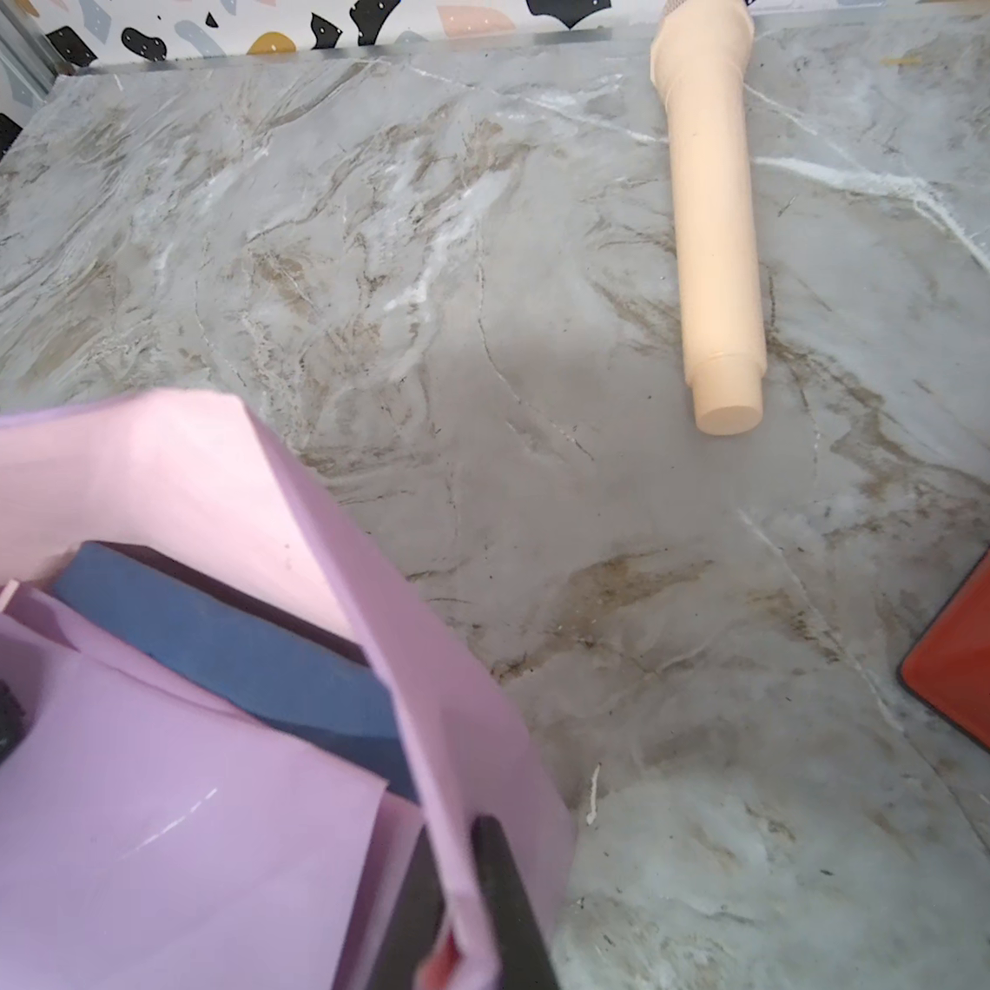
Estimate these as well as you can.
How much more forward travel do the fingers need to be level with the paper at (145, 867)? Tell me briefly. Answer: 9 millimeters ahead.
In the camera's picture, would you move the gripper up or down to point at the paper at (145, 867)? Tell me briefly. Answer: Shift down, then it points at the paper at (145, 867).
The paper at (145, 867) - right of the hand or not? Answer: No
